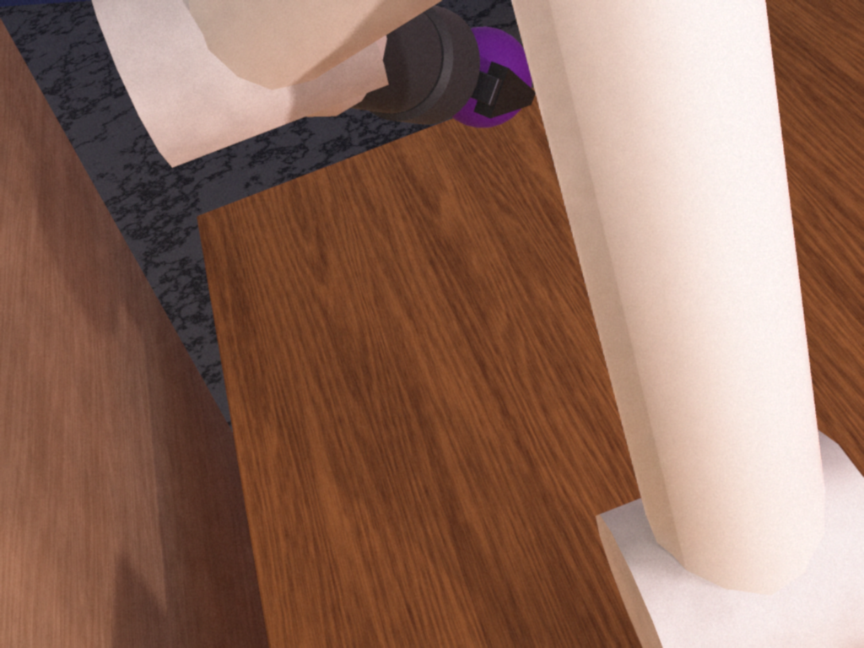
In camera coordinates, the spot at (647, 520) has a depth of 529 mm.
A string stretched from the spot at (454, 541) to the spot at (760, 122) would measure 517 mm.
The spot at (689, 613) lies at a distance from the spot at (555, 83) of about 248 mm.
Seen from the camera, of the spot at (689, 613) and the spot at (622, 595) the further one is the spot at (622, 595).
